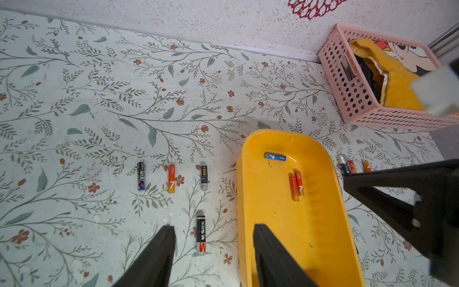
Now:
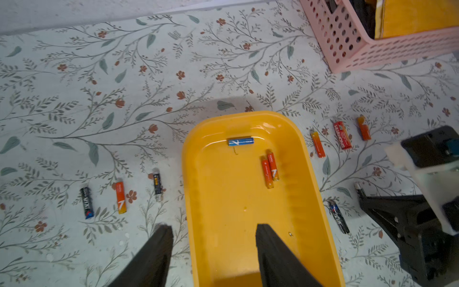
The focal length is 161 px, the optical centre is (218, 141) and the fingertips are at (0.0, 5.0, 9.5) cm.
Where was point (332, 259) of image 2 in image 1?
[357, 273]
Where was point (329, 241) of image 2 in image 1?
[354, 256]
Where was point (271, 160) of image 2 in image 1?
[298, 177]
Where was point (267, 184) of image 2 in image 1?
[293, 196]
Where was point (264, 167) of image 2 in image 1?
[291, 182]
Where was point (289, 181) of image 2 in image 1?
[312, 197]
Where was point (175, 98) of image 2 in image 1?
[225, 110]
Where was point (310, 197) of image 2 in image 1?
[336, 212]
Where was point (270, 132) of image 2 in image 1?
[300, 154]
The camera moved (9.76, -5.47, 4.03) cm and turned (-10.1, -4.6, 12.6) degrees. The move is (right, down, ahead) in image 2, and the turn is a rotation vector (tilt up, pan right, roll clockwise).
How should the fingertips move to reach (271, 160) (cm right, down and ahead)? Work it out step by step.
Same point in image 1: (298, 177)
Lens distortion: small
Corrected for the turn = (298, 177) rotated by (10.1, 4.6, -12.6) degrees = (317, 129)
Disparity in x = 317 - 271 = 46 px
Pixels from centre = 317 - 218 = 99 px
Depth = (focal length · move right - pixels from centre · move ahead) / disparity = (161 · 9.76 - 99 · 4.03) / 46 = (1571.36 - 398.97) / 46 = 1172.39 / 46 = 25.5 cm
Right of the camera ≈ 8.3 cm
Down from the camera ≈ 2.8 cm
From the fingertips = (right, down, depth) - fingertips = (8.3, 2.8, 25.5) - (0.0, 5.0, 9.5) = (8.3, -2.2, 16.0) cm
Would closing now pinch that exact spot? no
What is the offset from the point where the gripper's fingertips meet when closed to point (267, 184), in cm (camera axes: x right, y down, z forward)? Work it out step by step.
Same point in image 1: (293, 196)
Lens distortion: small
Corrected for the turn = (293, 196) rotated by (10.1, 4.6, -12.6) degrees = (314, 149)
Disparity in x = 314 - 267 = 47 px
Pixels from centre = 314 - 218 = 96 px
Depth = (focal length · move right - pixels from centre · move ahead) / disparity = (161 · 9.76 - 96 · 4.03) / 47 = (1571.36 - 386.88) / 47 = 1184.48 / 47 = 25.2 cm
Right of the camera ≈ 7.6 cm
Down from the camera ≈ 6.2 cm
From the fingertips = (right, down, depth) - fingertips = (7.6, 6.2, 25.2) - (0.0, 5.0, 9.5) = (7.6, 1.2, 15.7) cm
Would closing now pinch that exact spot? no
